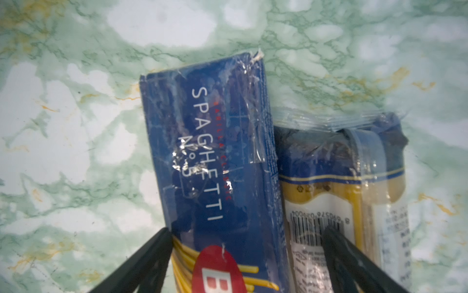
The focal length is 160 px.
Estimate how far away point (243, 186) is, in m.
0.09
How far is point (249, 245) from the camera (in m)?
0.09
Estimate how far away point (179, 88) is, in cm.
9.2
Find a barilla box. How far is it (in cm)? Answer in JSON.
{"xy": [207, 104], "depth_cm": 9.1}
